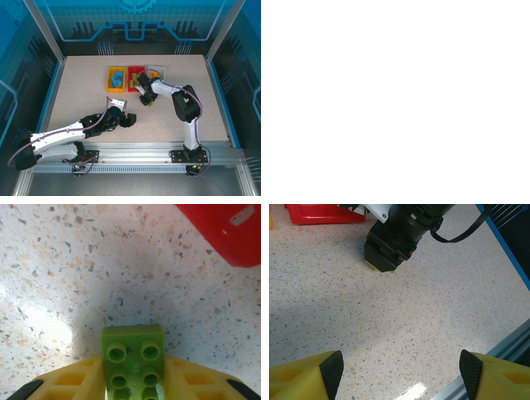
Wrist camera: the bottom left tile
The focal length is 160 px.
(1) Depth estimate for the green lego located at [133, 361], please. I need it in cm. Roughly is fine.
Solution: The camera is 8 cm from the green lego located at [133, 361].
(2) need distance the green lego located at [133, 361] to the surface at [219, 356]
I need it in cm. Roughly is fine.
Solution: Approximately 6 cm.
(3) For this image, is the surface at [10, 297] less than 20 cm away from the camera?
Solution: Yes.
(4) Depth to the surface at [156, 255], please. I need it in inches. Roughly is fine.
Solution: 3 in from the camera.
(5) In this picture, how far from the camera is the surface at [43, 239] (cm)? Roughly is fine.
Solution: Looks like 7 cm.
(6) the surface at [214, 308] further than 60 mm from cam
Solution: Yes.
